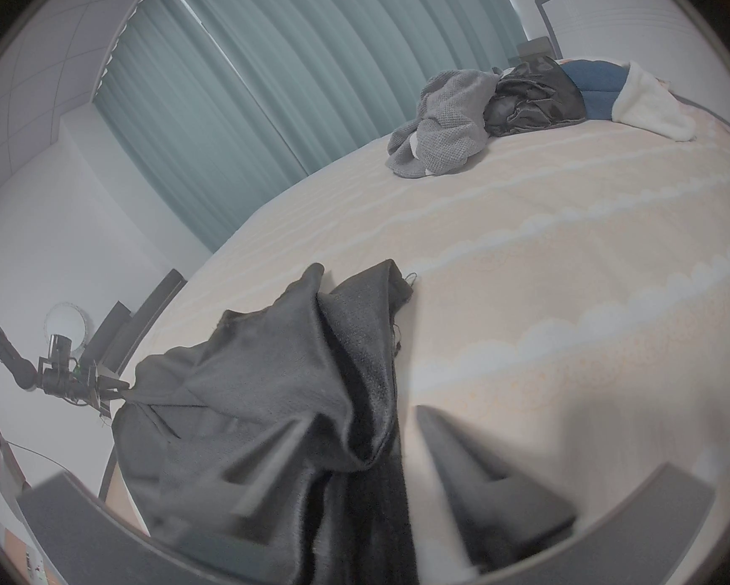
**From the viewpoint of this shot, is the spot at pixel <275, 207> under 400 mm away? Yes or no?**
No

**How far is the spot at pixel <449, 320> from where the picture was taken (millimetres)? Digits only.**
108

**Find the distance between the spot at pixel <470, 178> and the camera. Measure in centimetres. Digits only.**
20.6

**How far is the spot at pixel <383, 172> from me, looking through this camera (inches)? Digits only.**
14.9

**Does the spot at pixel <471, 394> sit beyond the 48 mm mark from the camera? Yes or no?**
Yes

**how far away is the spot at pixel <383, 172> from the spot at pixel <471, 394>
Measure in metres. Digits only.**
0.399

